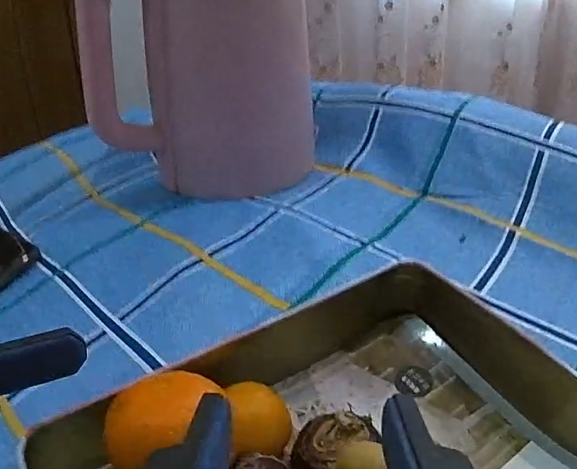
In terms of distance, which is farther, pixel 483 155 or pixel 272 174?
pixel 272 174

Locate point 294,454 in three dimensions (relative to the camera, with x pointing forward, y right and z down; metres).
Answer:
(0.177, 0.002, 0.084)

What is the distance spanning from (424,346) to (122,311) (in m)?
0.17

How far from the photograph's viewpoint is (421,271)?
9.14 inches

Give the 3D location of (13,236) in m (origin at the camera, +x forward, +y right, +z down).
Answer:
(0.353, -0.220, -0.003)

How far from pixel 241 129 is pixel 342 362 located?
8.09 inches

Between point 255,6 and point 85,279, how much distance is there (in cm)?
22.2

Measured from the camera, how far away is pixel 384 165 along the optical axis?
16.13 inches

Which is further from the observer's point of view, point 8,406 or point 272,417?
point 8,406

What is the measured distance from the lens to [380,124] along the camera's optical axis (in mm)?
428

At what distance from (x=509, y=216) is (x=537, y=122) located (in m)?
0.09

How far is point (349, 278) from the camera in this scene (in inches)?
11.55

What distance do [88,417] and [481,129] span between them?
34.2 centimetres

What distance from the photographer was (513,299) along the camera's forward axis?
10.76 inches

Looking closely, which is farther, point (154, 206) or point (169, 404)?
point (154, 206)

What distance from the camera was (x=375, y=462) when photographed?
162mm

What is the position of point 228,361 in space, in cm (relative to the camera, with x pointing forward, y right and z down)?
(20.1, -2.5, 5.3)

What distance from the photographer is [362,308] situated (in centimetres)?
23.6

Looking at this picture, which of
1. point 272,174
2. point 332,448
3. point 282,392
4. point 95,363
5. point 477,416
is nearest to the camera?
point 332,448

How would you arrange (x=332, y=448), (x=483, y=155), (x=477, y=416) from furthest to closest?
(x=483, y=155), (x=477, y=416), (x=332, y=448)

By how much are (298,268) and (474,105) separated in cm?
21.9

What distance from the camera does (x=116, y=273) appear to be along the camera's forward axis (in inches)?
12.24

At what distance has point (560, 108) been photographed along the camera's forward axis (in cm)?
118.8
